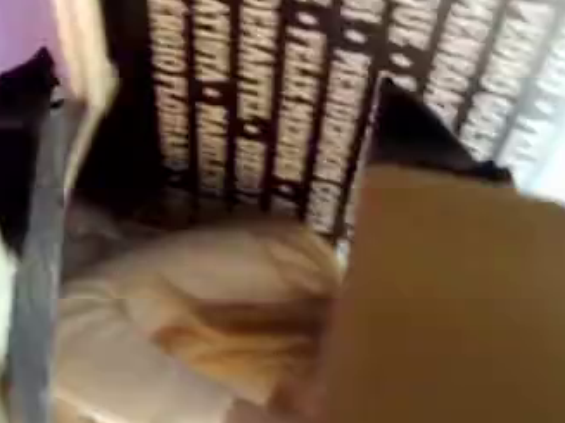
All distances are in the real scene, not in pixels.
Operator: Quick check: how far is pixel <121, 308> from pixel <208, 313>?
Robot: That's roughly 95 millimetres.
Operator: Camera-to-pixel <208, 313> range?
Robot: Somewhere near 999 millimetres.
Operator: Estimate depth: pixel <251, 304>.
Robot: 1014 millimetres.
